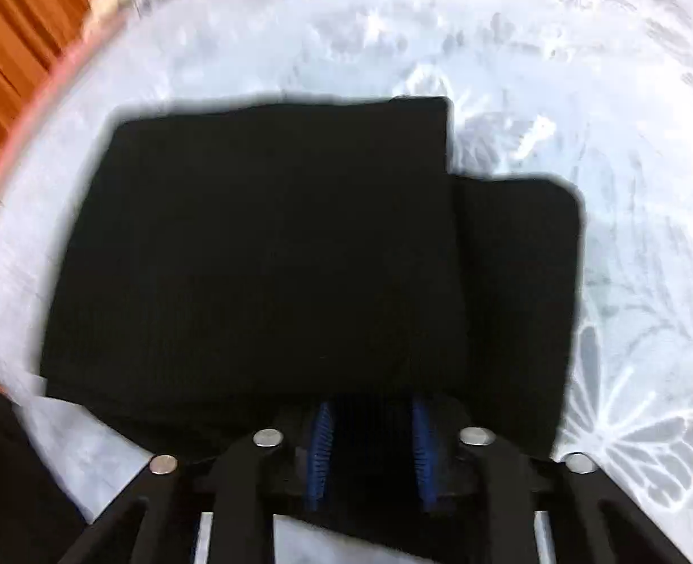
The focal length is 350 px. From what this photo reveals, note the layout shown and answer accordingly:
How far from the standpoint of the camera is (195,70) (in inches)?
14.23

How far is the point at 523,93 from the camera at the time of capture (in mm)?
206

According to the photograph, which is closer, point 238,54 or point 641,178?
point 641,178

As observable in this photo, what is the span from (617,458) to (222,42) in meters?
0.578

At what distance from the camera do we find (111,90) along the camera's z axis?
47.0 cm

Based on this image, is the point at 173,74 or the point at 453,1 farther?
the point at 173,74

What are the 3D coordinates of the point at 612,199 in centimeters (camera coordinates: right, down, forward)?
(15.7, -5.0, 16.0)

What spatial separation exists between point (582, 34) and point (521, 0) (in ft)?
0.305

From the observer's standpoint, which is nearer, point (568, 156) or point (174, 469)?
point (174, 469)

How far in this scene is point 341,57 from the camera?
0.276 meters

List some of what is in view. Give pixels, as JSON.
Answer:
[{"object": "pants", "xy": [273, 255]}]

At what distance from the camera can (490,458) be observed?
6.4cm

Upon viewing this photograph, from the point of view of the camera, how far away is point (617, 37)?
208mm

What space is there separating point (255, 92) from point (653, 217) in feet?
1.098

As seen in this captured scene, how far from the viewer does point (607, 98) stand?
7.31 inches

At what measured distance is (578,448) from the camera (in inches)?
4.83

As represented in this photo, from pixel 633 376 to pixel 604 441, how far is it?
36mm

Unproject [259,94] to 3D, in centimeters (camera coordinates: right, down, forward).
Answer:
(-8.3, -17.2, 28.5)
